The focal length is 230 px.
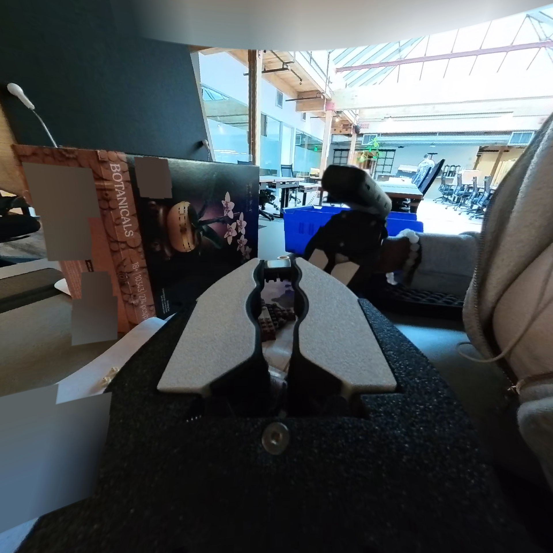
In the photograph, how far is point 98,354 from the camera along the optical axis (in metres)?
0.239

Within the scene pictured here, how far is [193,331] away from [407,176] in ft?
19.428

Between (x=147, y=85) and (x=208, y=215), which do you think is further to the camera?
(x=147, y=85)

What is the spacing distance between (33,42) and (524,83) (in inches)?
282.62

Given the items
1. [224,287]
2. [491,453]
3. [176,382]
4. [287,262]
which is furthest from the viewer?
[491,453]

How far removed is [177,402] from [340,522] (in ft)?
0.142

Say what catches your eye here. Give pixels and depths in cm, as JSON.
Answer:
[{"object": "small black brick", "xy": [276, 267], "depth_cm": 12.8}]

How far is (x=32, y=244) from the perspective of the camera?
2223 millimetres

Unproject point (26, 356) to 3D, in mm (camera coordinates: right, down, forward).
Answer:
(-249, 80, 231)

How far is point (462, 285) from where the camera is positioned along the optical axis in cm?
31.7

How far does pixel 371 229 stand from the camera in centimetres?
27.3

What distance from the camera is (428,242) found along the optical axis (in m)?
0.310

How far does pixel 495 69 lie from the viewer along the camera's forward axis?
4460 millimetres

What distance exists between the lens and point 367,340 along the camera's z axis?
7.7cm

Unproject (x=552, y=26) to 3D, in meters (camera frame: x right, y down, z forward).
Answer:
(4.346, -3.938, 3.652)

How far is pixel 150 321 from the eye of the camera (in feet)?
0.881

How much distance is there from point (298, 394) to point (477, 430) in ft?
0.469

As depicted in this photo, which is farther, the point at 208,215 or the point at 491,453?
the point at 208,215
